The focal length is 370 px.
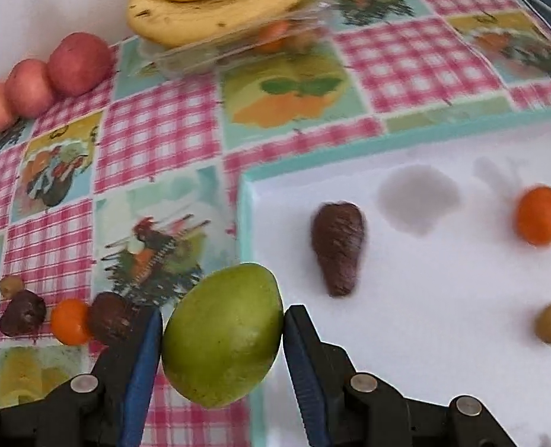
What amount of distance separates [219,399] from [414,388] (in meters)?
0.133

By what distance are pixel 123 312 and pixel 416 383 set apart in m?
0.190

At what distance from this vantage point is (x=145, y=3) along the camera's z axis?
0.885ft

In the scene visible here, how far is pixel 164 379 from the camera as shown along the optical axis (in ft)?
0.715

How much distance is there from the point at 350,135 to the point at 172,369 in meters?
0.210

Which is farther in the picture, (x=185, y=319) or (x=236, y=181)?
(x=236, y=181)

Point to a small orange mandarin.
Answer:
(542,215)

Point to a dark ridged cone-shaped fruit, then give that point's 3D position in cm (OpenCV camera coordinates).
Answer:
(338, 248), at (3.6, 1.4, 20.5)

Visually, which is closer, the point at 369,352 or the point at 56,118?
the point at 369,352

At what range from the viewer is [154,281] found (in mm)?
251

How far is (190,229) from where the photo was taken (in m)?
0.264

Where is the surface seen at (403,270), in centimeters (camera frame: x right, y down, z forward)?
(8.0, 2.9, 21.4)

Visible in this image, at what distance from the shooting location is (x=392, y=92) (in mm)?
268

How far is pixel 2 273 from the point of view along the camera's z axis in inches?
11.33

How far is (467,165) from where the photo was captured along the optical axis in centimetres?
23.2

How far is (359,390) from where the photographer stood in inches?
2.89

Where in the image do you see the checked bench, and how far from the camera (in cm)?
(156, 123), 31.3 cm

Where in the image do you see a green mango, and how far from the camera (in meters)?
(221,337), 0.100 meters

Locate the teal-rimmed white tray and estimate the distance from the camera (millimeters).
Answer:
[452, 138], 226 millimeters

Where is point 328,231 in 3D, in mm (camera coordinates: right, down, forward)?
(31, 5, 207)

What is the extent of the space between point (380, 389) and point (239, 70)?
12.34 inches

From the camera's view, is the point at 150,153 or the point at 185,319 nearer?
the point at 185,319
